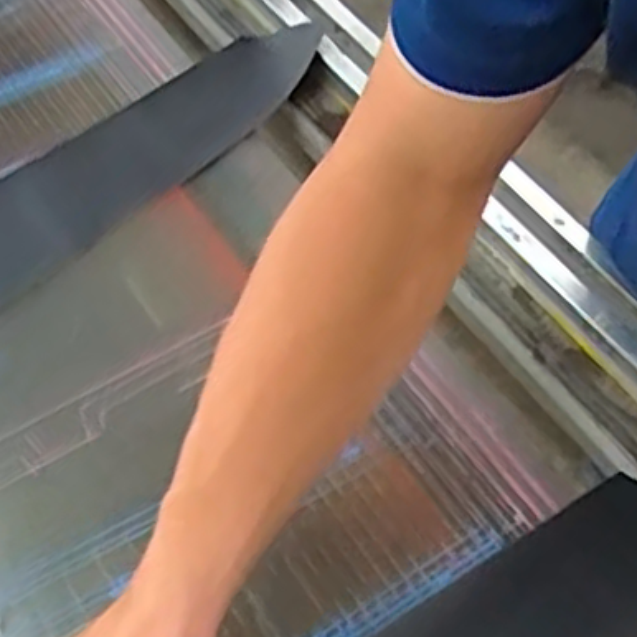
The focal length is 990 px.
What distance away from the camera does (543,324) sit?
671mm

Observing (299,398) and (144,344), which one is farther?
(144,344)

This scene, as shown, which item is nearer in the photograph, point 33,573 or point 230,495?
point 230,495

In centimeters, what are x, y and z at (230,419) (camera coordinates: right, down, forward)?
(-4.1, 4.7, 45.8)

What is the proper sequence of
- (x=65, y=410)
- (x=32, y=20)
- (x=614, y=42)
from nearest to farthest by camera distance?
(x=614, y=42) → (x=65, y=410) → (x=32, y=20)

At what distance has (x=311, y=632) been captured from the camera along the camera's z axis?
55.7 centimetres

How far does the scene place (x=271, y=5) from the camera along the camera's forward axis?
2.598 feet

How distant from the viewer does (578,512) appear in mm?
574

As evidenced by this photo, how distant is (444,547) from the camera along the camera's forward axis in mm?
589

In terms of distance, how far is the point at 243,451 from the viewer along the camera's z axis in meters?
0.45

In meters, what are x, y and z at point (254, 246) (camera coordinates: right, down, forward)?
(-0.045, -0.051, 0.696)

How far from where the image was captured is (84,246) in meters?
0.69

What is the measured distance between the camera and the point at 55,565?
1.839ft

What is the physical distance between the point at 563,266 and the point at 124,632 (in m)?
0.38

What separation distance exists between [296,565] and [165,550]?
0.14 meters

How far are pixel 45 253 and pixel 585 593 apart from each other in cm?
40.3

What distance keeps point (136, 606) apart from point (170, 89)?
44.2 centimetres

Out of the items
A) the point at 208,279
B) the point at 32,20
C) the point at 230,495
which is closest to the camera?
the point at 230,495

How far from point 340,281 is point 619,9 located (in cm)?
16.9

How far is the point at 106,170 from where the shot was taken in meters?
0.71

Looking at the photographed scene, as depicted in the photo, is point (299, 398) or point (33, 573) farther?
point (33, 573)

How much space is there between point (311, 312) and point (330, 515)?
0.18 meters

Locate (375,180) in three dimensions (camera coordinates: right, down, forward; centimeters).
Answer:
(2.6, -6.3, 45.0)
